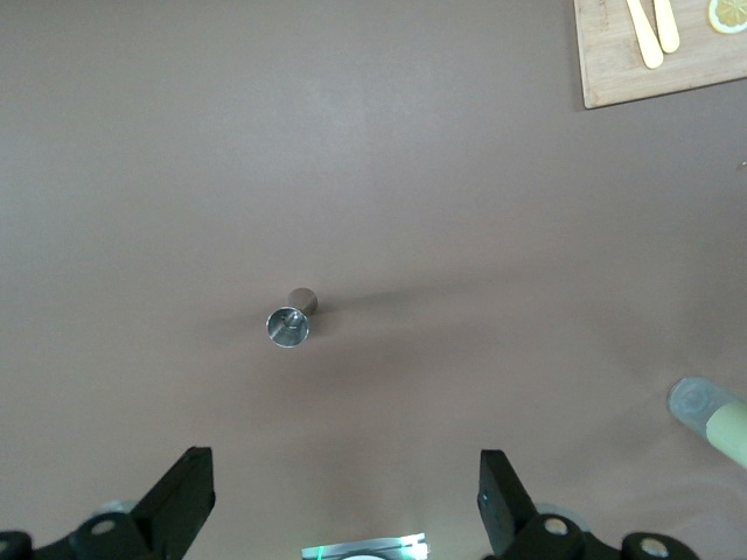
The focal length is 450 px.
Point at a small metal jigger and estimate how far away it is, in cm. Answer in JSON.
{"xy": [288, 321], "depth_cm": 51.8}
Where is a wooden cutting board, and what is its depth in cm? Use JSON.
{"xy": [709, 57], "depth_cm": 55.4}
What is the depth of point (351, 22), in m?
0.55
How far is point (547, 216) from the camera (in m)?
0.61
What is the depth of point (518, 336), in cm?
64.5
